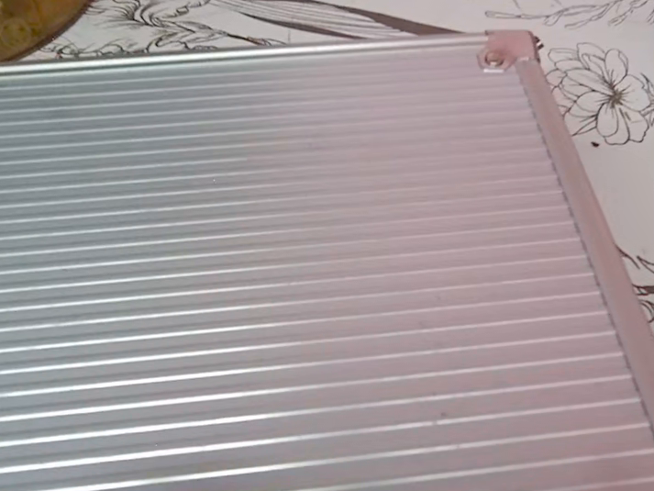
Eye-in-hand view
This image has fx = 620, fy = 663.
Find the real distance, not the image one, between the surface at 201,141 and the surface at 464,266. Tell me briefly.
roughly 3.3 inches
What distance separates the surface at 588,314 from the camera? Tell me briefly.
5.6 inches or so.
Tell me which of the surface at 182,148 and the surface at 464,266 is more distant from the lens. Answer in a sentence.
The surface at 182,148 is the farther one.
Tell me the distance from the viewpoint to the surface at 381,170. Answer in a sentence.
Its depth is about 6.7 inches.
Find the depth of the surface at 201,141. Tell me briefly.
Maybe 7.1 inches.
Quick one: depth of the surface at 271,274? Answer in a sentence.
I'd estimate 6.0 inches.
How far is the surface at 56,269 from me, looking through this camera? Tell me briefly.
Around 6.2 inches.
